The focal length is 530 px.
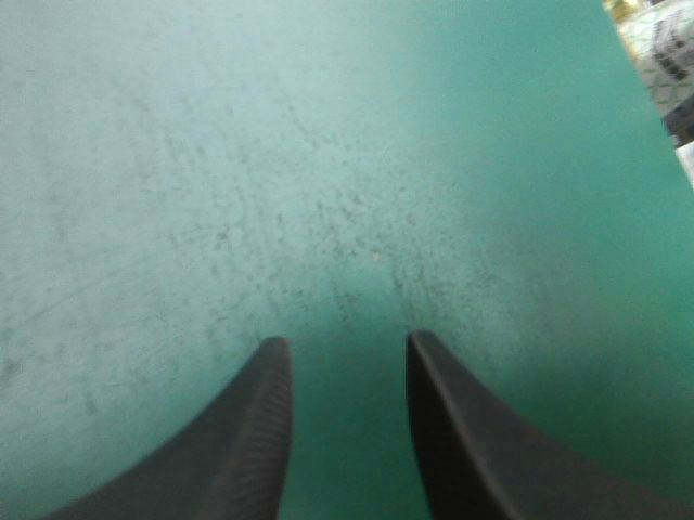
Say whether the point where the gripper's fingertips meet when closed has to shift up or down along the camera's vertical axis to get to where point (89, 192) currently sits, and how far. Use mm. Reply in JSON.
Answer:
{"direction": "up", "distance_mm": 51}

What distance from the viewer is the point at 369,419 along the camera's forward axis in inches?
11.75

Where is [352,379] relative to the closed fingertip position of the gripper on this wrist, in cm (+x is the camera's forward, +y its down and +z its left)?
(18.3, 5.1, -0.4)

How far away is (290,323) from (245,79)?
0.531 feet

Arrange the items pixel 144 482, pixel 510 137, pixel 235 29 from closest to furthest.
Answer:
1. pixel 144 482
2. pixel 235 29
3. pixel 510 137

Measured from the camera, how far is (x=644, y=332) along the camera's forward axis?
19.81 inches

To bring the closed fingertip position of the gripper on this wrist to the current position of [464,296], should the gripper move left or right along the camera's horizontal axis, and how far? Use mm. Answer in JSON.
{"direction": "right", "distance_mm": 86}

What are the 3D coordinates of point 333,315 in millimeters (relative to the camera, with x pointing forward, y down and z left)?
(313, 48, 5)

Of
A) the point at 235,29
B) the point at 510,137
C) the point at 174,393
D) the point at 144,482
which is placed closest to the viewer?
the point at 144,482

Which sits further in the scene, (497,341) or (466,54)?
(466,54)

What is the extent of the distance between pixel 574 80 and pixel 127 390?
1.967 ft

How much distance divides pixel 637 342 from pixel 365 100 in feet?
1.08

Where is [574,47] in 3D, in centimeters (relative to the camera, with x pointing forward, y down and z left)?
(67.9, -23.4, -29.0)

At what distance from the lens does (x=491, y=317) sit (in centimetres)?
39.0

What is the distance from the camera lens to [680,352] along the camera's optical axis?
0.53 m

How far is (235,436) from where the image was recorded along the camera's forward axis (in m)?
0.08

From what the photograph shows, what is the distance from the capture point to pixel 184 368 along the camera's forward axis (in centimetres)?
25.3

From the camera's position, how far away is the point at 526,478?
0.07 meters

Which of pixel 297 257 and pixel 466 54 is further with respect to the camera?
pixel 466 54

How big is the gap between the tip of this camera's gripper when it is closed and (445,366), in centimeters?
2.8

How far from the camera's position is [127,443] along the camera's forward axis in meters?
0.23

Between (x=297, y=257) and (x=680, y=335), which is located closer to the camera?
(x=297, y=257)

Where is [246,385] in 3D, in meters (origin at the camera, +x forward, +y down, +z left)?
(0.094, 0.026, 0.017)

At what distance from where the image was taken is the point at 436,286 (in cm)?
37.2

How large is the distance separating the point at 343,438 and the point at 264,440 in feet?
0.69

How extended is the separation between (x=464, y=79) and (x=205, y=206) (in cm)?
30.0

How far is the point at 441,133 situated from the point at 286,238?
0.624 feet
